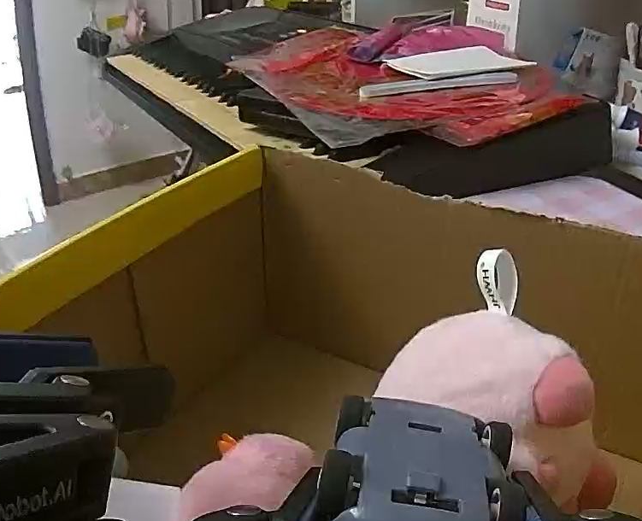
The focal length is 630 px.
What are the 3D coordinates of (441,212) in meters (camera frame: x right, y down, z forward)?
(0.054, -0.022, 0.287)

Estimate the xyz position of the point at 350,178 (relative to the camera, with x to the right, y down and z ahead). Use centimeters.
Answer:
(1.4, -4.0, 30.9)

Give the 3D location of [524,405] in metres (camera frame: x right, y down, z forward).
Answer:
(0.055, 0.039, 0.164)

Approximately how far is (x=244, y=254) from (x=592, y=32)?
25.16 inches

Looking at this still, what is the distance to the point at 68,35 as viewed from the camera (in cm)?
230.4

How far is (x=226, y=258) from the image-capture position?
1.093ft

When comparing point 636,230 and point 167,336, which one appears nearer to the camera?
point 167,336

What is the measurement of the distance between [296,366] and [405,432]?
0.228 metres

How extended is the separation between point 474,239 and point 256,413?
14.4cm

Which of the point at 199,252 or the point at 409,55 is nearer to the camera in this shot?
the point at 199,252

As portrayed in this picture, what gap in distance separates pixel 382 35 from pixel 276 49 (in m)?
0.173

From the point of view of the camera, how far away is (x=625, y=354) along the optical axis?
0.259 meters

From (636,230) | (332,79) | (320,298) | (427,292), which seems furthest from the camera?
(332,79)

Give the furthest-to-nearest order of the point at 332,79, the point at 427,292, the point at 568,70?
the point at 568,70 → the point at 332,79 → the point at 427,292

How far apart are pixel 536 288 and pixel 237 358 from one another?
176 millimetres

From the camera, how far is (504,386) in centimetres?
16.7

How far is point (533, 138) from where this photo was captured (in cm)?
58.8

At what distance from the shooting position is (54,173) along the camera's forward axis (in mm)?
2519

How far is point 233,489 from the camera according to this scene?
8.75 inches

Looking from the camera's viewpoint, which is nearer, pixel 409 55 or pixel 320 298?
pixel 320 298

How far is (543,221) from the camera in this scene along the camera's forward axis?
261 millimetres

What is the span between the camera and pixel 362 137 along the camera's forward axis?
21.76 inches

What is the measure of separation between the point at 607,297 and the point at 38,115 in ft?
8.429
